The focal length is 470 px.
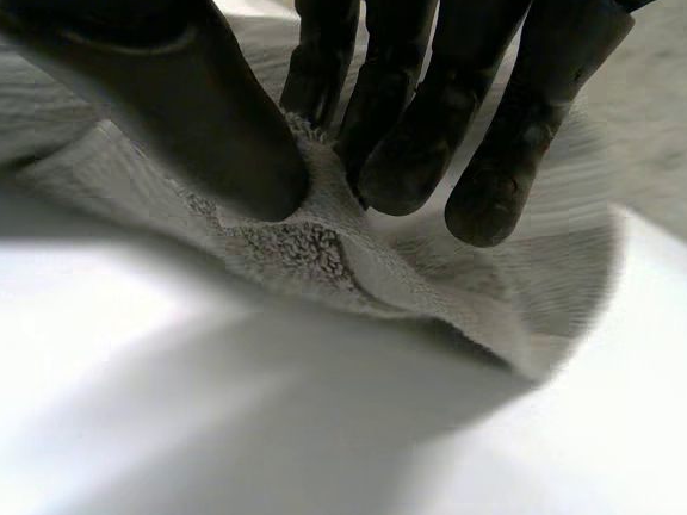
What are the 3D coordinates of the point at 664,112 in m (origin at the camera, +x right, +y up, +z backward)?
(0.379, 0.171, -0.552)

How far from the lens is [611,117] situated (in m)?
0.59

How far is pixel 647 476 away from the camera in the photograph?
0.598 feet

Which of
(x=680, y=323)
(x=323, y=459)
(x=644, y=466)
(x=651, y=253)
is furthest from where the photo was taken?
(x=651, y=253)

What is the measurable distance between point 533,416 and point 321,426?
0.293ft

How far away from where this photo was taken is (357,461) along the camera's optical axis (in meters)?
0.14

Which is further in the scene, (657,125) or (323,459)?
(657,125)

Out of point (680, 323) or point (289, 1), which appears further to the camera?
point (289, 1)

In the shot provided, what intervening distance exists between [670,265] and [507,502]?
0.41 metres

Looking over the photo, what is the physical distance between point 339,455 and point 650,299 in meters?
0.30

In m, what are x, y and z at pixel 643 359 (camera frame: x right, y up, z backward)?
(0.160, -0.054, -0.252)

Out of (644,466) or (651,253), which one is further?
(651,253)

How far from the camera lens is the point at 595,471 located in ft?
0.57

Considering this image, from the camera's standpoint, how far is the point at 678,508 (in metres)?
0.18

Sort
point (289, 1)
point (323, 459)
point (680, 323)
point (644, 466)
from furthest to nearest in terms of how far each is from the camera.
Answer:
point (289, 1)
point (680, 323)
point (644, 466)
point (323, 459)

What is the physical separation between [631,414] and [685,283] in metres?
0.28

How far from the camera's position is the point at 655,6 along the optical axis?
536 mm

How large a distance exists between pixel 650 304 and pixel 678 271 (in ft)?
0.50

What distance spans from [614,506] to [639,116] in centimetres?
54.8

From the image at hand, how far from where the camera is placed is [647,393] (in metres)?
0.23

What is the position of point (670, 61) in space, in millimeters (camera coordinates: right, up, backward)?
(377, 226, -539)

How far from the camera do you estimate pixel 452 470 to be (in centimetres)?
15.0

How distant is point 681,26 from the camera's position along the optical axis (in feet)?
1.73
